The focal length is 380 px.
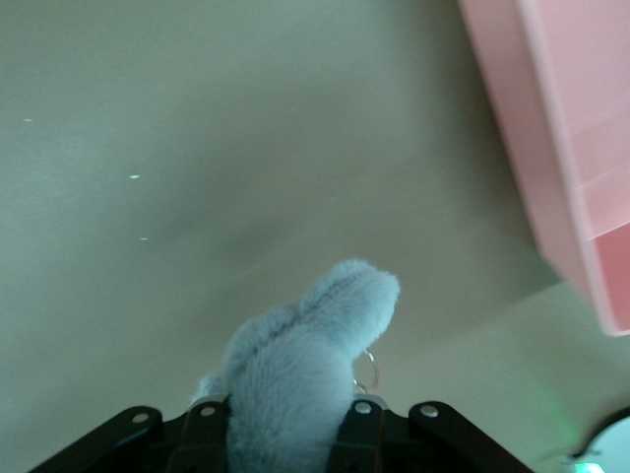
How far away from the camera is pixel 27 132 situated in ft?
0.973

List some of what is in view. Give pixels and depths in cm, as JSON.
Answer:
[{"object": "plush toy", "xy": [295, 379], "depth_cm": 12.2}]

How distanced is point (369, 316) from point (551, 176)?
0.185 metres

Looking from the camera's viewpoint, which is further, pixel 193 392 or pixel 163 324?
pixel 193 392

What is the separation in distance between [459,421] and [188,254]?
0.965 feet

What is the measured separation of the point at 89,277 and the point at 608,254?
482mm

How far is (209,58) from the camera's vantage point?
0.915 ft

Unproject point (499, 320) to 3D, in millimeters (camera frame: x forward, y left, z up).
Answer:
(401, -193, -88)

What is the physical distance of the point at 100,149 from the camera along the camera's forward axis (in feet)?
1.001

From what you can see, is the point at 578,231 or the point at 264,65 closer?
the point at 578,231

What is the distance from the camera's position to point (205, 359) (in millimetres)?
410

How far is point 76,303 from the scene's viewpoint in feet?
1.216

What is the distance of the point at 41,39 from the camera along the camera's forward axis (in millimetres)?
269

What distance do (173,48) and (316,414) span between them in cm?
27.0

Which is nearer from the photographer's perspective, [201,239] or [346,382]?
[346,382]

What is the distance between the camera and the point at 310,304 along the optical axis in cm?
15.1

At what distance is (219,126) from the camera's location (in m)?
0.301

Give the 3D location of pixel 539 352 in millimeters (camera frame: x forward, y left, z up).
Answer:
(425, -251, -129)
